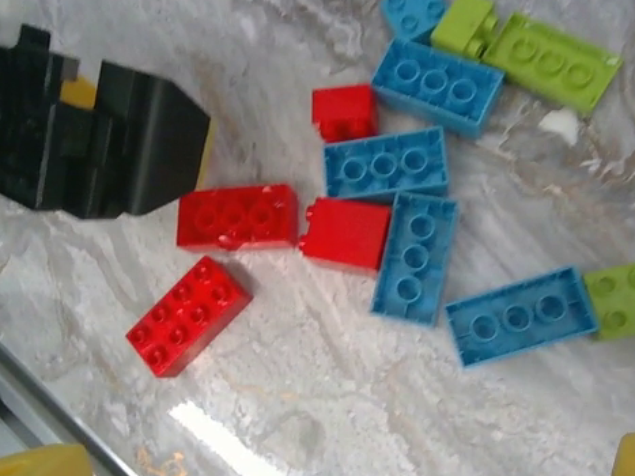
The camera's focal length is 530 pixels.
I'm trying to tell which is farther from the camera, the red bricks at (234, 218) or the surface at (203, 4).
the surface at (203, 4)
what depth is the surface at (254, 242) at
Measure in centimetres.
28.5 cm
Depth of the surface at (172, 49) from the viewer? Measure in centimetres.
35.8 cm
